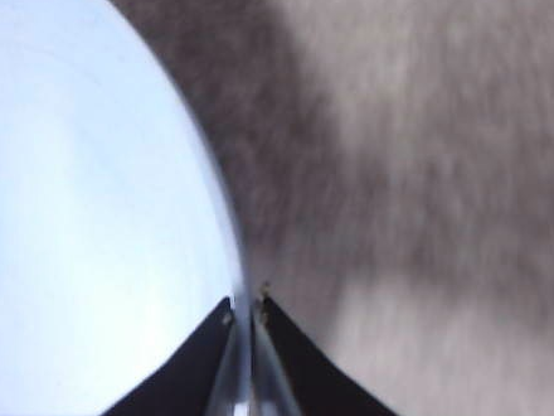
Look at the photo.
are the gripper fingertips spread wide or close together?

Close together

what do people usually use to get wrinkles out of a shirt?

An iron

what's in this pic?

A close-up of a pale, curved-edged object that looks like a plate, with dark gripper fingers at its rim and a blurry brownish-grey surface behind.

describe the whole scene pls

A smooth whitish-blue object with a rounded edge, probably a plate, fills the left side. Two dark gripper fingers come up from the bottom with their tips at its edge. The rest is a mottled brown and grey surface, out of focus, with darker shadowy patches.

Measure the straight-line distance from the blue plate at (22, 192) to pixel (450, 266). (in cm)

12.4 centimetres

